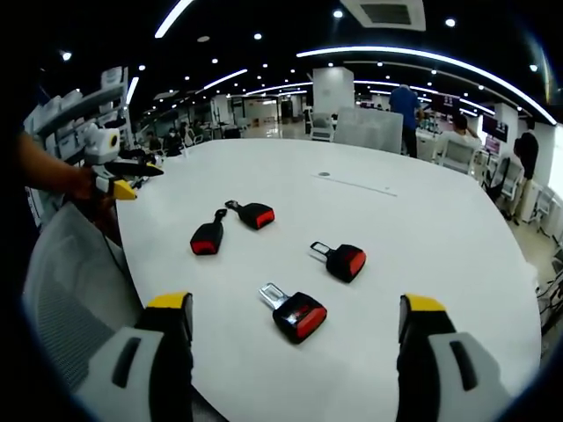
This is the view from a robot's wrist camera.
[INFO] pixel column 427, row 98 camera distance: 4.257 m
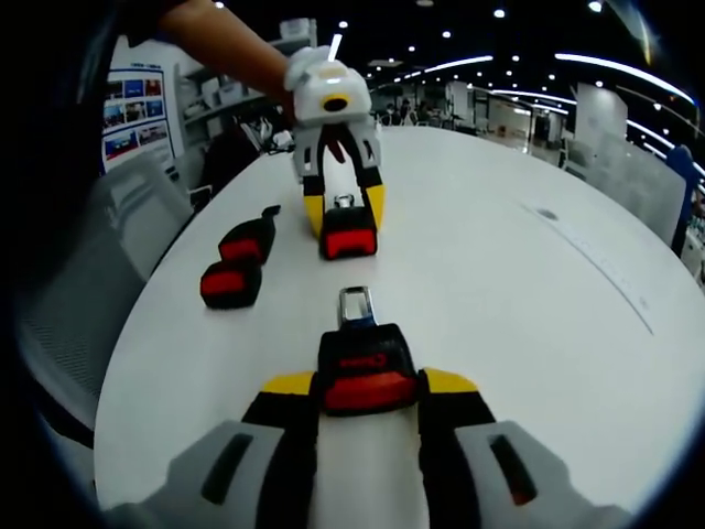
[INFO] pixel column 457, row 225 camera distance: 0.259 m
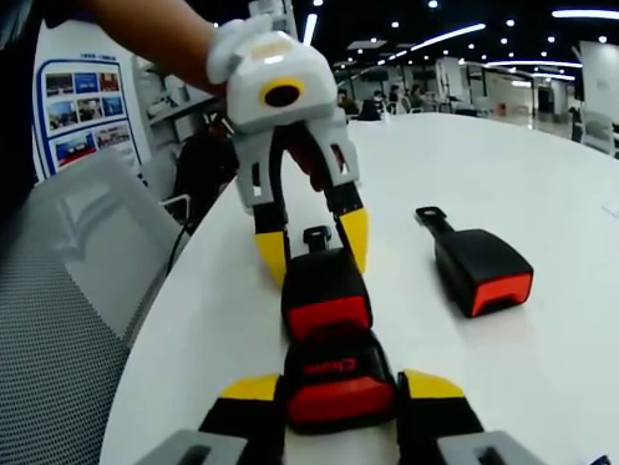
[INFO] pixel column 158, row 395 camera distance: 0.130 m
